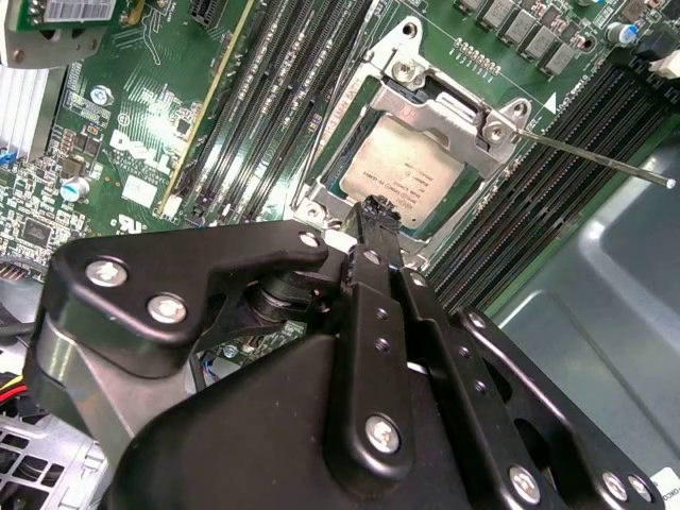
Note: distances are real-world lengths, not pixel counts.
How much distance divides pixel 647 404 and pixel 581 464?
80 millimetres

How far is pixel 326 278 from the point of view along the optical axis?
0.114 m

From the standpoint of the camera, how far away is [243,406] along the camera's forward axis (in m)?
0.063

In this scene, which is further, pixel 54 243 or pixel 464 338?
pixel 54 243

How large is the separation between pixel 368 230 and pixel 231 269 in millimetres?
66

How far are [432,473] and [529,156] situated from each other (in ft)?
0.504

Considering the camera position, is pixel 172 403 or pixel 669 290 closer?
pixel 172 403

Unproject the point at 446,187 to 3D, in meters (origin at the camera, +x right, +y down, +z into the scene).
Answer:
(0.046, -0.028, 0.180)

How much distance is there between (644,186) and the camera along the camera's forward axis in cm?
18.4

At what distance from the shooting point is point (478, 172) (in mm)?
169

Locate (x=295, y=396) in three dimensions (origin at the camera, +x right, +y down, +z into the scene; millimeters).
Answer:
(-7, 24, 70)

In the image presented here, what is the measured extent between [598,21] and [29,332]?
0.284m

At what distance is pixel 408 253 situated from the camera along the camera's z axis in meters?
0.201

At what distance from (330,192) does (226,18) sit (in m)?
0.077

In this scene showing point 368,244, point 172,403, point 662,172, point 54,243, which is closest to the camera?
point 172,403

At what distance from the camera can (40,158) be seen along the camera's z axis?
0.592 ft

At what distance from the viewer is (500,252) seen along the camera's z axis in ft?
0.665

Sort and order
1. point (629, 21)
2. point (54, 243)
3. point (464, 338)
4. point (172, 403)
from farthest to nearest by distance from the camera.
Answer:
point (54, 243) > point (629, 21) > point (464, 338) > point (172, 403)

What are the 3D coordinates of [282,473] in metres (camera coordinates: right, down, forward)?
(-0.008, 0.030, 0.057)

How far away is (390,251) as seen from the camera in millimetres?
141

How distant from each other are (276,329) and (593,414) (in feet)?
0.414

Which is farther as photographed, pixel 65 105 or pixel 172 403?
pixel 65 105

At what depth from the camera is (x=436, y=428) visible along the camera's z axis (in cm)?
7.9
